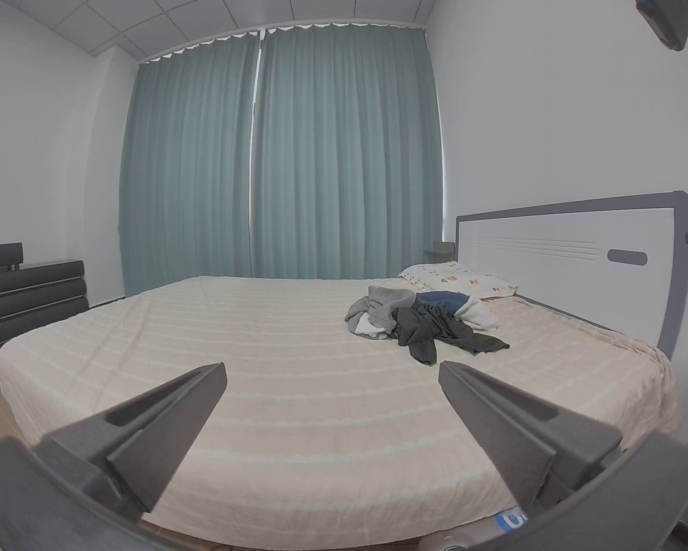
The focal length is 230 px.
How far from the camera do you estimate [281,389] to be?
460 mm

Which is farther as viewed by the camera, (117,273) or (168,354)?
(117,273)

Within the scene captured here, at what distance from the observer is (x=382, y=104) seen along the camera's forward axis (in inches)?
68.61

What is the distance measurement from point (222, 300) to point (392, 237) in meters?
1.439

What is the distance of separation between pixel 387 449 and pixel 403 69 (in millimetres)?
2640

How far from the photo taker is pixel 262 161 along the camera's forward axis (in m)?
1.802

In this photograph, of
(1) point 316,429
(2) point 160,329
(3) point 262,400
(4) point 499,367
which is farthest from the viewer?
(2) point 160,329

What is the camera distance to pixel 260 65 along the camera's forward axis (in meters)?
1.617

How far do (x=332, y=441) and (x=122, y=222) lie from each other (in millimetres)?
2931

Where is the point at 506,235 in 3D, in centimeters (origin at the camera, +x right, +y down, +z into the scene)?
(86.6, -19.3, 108.0)

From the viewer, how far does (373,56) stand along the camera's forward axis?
164.0cm

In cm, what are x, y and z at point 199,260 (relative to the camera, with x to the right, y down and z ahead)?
(-134.4, -11.6, 193.2)

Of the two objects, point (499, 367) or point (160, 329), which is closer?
point (499, 367)

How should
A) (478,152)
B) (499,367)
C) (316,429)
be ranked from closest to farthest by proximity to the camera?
(316,429) < (499,367) < (478,152)

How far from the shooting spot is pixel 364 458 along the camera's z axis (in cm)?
30.2

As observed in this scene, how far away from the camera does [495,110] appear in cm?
101.8

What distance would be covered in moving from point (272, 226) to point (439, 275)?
4.570 feet

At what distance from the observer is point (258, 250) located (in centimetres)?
194.0

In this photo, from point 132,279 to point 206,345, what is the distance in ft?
7.600

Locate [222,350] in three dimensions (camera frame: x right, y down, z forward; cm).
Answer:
(-33.8, 21.6, 59.4)

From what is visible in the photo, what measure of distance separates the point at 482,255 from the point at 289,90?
6.859ft

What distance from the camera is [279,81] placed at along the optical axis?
1662 millimetres

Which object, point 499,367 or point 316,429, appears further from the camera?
point 499,367
